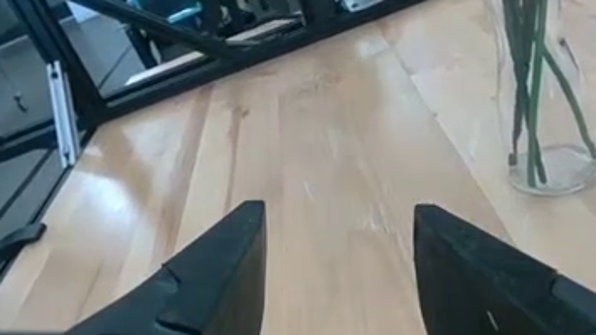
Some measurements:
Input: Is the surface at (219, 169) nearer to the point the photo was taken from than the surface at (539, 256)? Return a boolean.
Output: False
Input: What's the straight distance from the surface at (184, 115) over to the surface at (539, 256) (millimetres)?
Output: 490 millimeters
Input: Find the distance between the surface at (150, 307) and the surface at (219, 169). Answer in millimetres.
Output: 469 millimeters
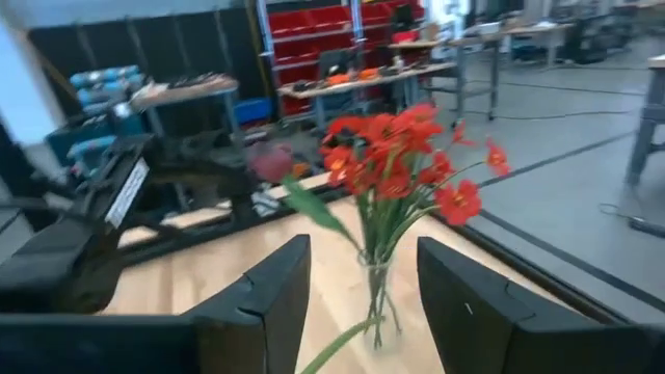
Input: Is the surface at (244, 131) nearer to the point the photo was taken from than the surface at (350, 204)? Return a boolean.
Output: False
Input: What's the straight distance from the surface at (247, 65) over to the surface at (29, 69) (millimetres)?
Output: 2558 millimeters
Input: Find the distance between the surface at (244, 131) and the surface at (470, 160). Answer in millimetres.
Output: 2814 millimeters
